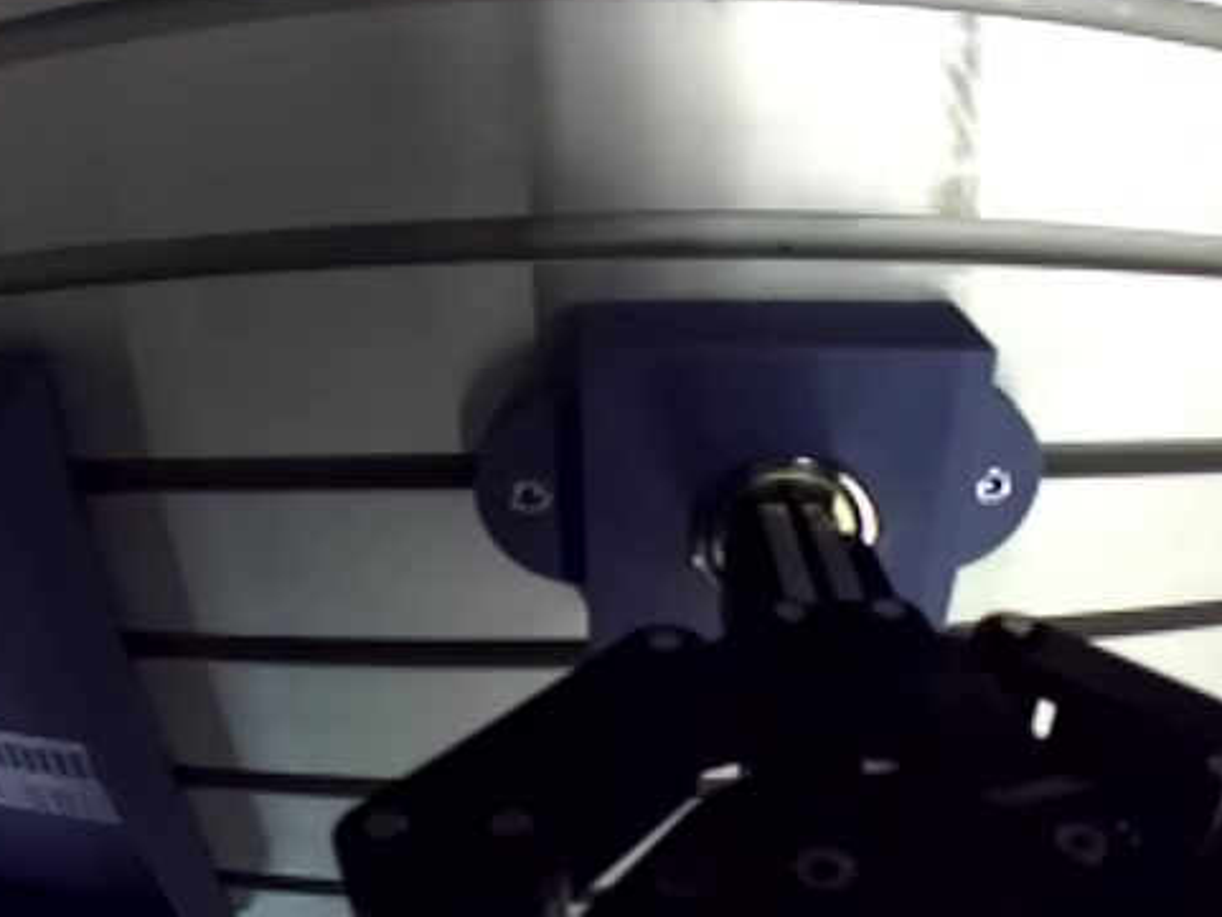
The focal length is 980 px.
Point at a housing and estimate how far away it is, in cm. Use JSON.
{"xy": [654, 407], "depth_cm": 17.0}
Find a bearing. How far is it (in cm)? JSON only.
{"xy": [854, 501], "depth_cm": 17.5}
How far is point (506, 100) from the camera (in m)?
0.166
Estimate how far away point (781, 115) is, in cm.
16.8
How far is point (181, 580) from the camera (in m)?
0.217
